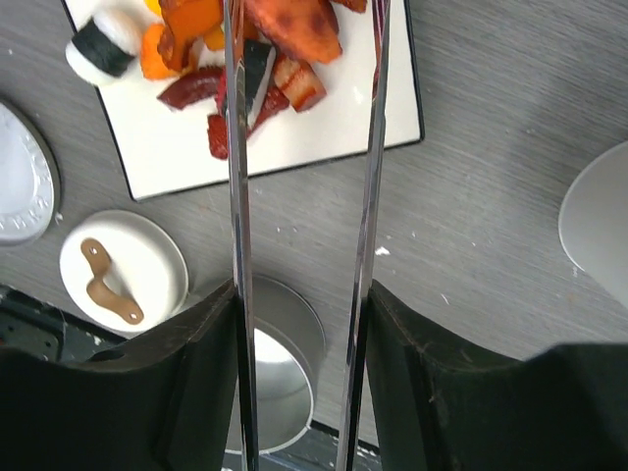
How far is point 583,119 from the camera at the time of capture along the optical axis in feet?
0.81

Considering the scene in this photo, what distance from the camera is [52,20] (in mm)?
270

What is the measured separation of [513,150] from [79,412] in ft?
0.92

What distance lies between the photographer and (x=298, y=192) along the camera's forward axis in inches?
11.51

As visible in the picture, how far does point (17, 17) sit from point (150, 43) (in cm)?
12.0

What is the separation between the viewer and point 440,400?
0.06 metres

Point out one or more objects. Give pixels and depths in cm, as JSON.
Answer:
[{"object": "food", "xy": [295, 29], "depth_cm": 21.7}]

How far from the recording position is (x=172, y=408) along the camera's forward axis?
2.73 inches

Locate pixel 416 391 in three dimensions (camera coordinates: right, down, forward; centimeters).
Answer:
(2.0, 2.9, 7.2)

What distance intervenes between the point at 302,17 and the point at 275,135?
7.5 centimetres

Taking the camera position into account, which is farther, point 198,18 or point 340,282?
point 340,282

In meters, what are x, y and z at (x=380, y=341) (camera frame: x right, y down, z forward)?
(0.020, 0.028, 0.107)

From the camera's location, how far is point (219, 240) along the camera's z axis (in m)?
0.32

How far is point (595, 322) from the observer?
297 mm

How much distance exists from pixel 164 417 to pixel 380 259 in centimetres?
25.1

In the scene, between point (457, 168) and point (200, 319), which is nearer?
point (200, 319)

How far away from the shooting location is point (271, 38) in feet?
0.72
